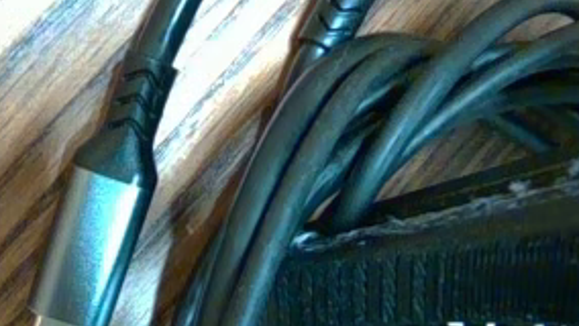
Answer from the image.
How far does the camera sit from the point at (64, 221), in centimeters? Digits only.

8.5

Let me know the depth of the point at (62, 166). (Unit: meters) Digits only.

0.086

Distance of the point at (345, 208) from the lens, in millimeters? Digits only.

92

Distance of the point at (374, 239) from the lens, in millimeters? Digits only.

81

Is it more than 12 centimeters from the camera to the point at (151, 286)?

no

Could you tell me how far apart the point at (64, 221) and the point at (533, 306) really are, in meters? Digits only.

0.057

